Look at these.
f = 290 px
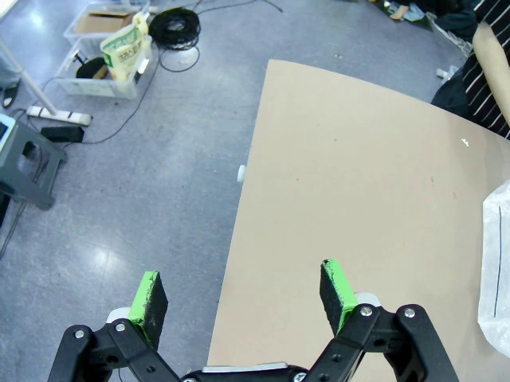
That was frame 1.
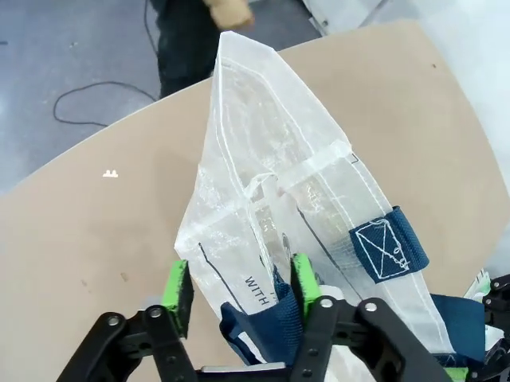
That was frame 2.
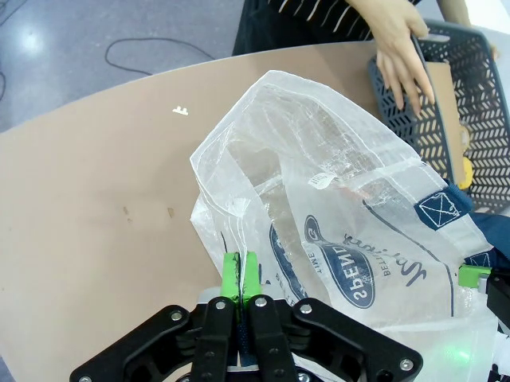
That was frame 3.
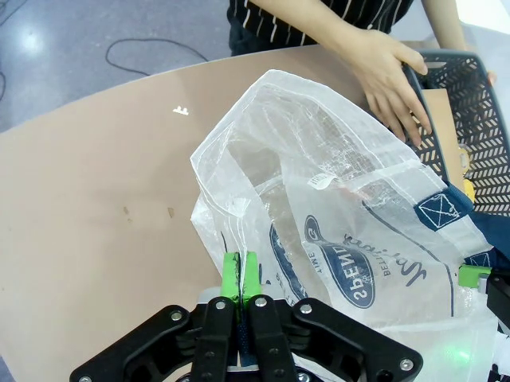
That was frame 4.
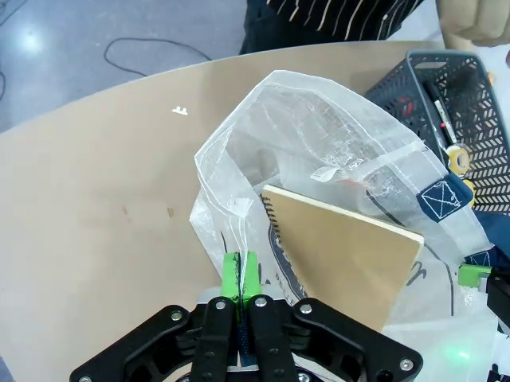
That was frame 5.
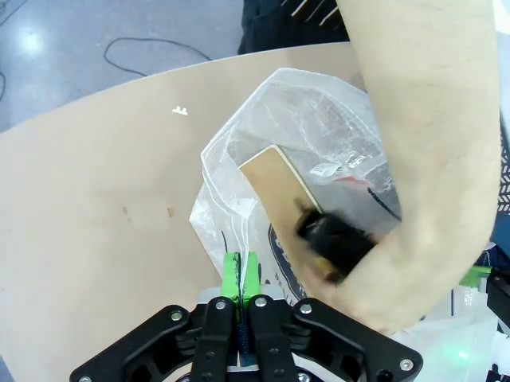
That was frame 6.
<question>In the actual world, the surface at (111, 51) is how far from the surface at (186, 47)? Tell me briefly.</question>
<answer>approx 38.7 centimetres</answer>
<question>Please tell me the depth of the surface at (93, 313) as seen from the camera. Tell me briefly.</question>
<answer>Looks like 32.7 centimetres.</answer>
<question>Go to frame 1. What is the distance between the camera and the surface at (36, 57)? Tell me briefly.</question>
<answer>Looks like 156.7 centimetres.</answer>
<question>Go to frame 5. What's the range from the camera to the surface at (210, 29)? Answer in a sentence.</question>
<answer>Its depth is about 129.7 centimetres.</answer>
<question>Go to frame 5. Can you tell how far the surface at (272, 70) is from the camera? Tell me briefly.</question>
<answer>Somewhere near 40.6 centimetres.</answer>
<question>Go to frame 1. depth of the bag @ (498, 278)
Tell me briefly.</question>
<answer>Somewhere near 39.3 centimetres.</answer>
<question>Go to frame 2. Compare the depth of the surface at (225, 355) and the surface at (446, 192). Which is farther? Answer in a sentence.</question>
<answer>I think the surface at (446, 192).</answer>
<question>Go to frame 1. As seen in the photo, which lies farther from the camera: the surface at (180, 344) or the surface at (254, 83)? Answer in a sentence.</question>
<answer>I think the surface at (254, 83).</answer>
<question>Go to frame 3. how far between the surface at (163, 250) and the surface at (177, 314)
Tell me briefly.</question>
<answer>Straight line: 27.0 centimetres.</answer>
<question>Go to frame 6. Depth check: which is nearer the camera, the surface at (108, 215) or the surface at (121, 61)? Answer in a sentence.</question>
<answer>Pretty sure it's the surface at (108, 215).</answer>
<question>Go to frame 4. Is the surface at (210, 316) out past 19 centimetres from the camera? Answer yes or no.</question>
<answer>no</answer>
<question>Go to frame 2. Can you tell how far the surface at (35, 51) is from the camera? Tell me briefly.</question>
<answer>Roughly 115.3 centimetres from the viewpoint.</answer>
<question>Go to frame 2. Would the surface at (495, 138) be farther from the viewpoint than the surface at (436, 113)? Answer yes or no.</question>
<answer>yes</answer>
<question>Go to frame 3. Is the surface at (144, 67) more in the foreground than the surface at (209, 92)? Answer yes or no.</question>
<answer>no</answer>
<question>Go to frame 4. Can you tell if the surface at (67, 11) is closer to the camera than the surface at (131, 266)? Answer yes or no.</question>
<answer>no</answer>
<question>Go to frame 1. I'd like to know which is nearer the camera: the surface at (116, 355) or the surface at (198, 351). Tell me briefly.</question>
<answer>The surface at (116, 355).</answer>
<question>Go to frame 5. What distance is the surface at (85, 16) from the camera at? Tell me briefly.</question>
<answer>116.8 centimetres or so.</answer>
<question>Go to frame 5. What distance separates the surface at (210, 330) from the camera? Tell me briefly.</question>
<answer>8.8 centimetres or so.</answer>
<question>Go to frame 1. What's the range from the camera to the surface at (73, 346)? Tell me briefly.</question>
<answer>Close to 7.4 centimetres.</answer>
